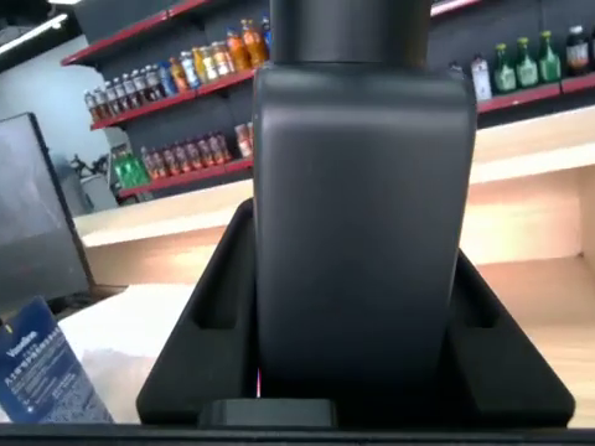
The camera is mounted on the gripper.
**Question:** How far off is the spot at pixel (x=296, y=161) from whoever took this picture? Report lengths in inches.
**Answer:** 2.5

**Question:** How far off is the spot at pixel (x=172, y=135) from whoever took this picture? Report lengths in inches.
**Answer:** 90.3

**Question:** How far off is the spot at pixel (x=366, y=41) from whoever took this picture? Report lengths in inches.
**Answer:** 2.6

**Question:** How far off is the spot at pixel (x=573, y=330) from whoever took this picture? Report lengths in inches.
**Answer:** 15.7

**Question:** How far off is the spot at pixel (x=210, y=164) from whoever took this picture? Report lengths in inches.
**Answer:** 80.7

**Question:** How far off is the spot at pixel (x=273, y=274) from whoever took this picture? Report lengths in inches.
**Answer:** 2.8

